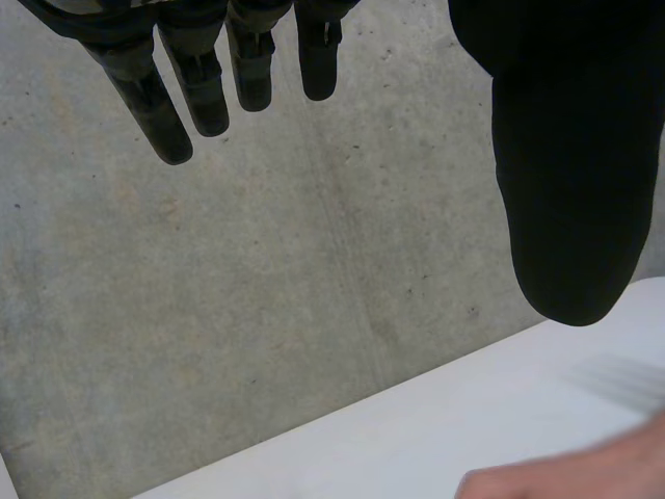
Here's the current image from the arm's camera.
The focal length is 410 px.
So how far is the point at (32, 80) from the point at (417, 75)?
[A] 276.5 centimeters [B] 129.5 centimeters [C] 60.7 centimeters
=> [C]
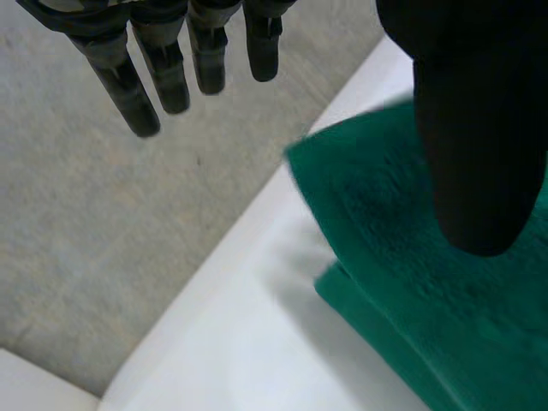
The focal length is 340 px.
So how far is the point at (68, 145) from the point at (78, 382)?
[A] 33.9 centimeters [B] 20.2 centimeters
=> [A]
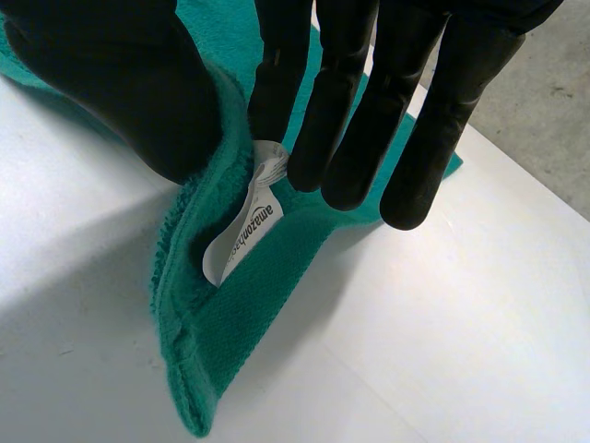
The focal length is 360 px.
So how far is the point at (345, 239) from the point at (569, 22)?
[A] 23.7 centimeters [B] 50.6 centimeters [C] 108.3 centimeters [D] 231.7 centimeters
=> [B]
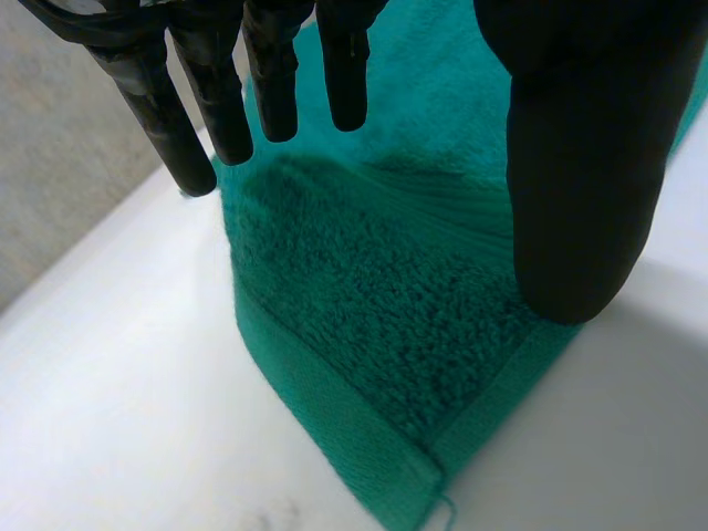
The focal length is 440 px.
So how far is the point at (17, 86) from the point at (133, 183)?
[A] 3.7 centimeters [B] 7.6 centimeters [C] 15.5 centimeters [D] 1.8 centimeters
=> [C]
